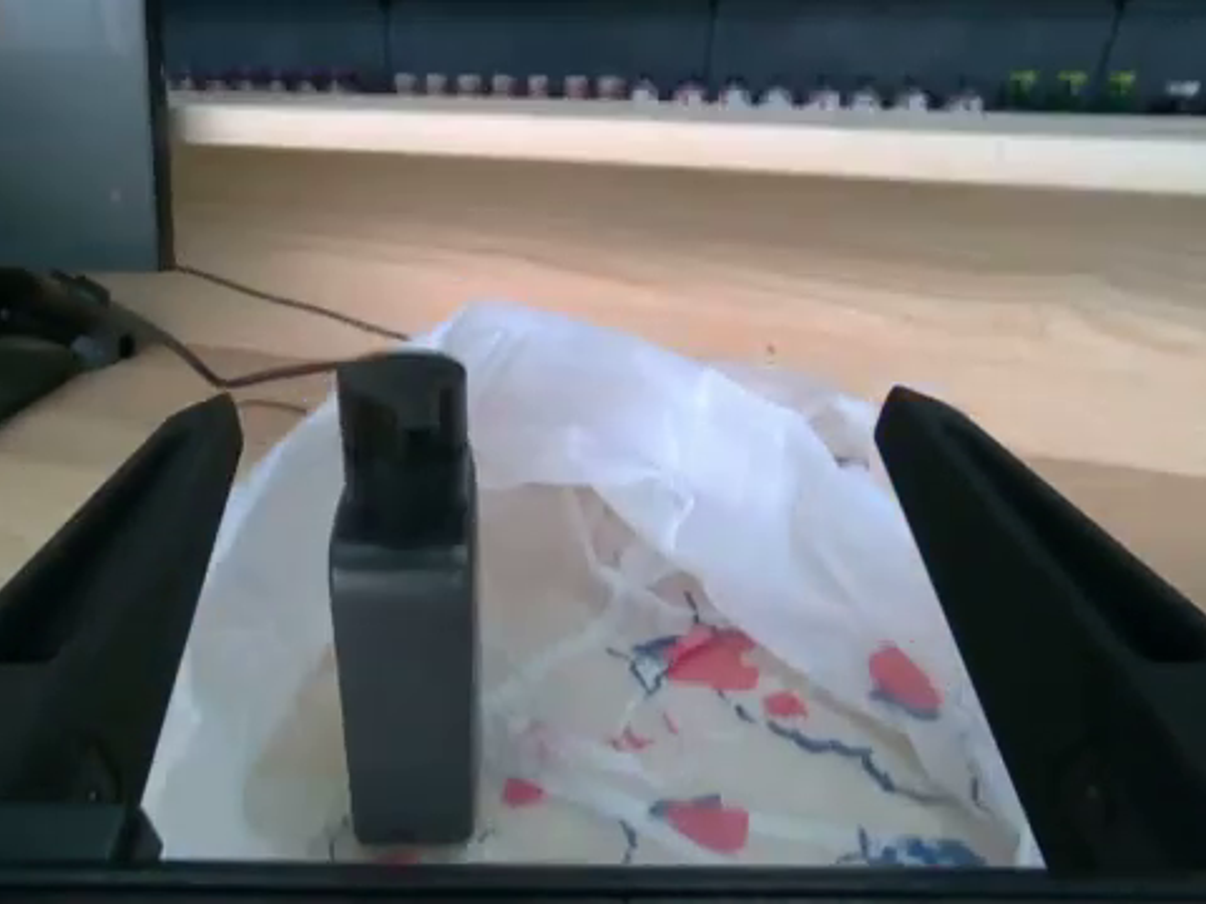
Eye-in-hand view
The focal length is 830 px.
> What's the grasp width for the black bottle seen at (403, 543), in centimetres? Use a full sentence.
From the image, the width of the black bottle seen at (403, 543) is estimated at 3.3 cm.
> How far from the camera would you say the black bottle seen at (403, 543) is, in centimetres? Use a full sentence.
The range from the camera to the black bottle seen at (403, 543) is 19.9 cm.
